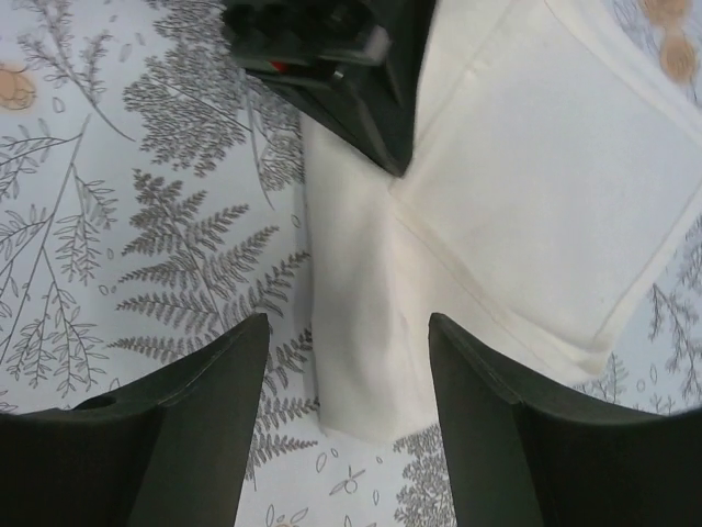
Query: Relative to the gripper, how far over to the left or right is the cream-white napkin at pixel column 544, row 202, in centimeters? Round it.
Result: 11 cm right
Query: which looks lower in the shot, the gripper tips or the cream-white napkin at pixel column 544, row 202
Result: the gripper tips
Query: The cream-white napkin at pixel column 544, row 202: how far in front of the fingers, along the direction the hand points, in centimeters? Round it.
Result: approx. 10 cm
